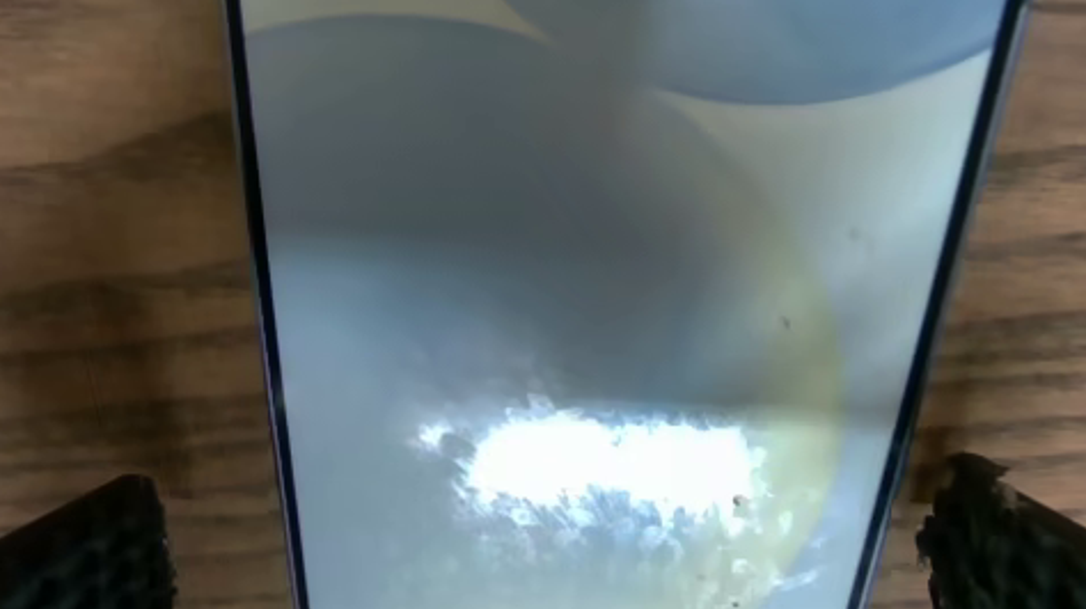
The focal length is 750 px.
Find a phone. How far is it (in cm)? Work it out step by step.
Pixel: (628, 252)
Edges: (253, 251), (956, 251)
Span in the image = 956 − 253 = 703 px
Actual span ≈ 7.7 cm
Depth = focal length × actual span / span in the image = 750 × 7.7 / 703 = 8.2 cm
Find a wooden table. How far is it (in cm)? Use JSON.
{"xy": [1, 115], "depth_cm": 8.3}
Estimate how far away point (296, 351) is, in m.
0.09
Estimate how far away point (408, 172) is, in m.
0.08
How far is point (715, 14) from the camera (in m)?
0.07
